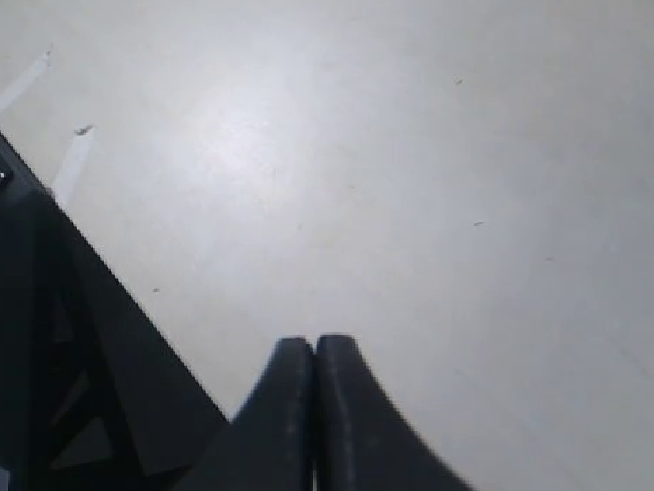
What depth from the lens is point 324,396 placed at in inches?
3.76

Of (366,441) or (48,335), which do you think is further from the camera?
(48,335)

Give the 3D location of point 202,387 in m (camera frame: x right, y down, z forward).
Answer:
(-0.069, 0.079, 0.389)

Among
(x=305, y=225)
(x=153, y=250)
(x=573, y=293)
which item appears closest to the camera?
(x=573, y=293)

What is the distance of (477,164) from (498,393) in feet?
0.411

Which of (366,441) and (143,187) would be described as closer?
(366,441)

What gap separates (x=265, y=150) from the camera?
44.4 centimetres

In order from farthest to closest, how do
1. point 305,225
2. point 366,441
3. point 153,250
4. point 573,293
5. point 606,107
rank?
point 153,250, point 305,225, point 606,107, point 573,293, point 366,441

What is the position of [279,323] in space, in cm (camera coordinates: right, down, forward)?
(-2.6, 4.3, 38.7)

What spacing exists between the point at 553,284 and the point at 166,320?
22.2 cm

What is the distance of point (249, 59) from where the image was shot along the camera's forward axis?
485 millimetres

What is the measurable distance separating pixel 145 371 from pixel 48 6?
1.193 ft

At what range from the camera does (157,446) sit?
443 mm

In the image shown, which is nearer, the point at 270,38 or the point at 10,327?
the point at 10,327

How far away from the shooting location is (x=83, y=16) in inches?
23.00

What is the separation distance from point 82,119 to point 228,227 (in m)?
0.181

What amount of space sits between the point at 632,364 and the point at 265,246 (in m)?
0.204

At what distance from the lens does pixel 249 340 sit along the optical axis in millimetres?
390

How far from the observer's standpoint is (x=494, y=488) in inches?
12.33

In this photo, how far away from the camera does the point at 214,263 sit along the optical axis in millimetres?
421

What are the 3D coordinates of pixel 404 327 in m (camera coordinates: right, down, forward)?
(0.040, 0.042, 0.359)

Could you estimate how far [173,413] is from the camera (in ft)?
1.407

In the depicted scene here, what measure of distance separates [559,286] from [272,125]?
0.210m
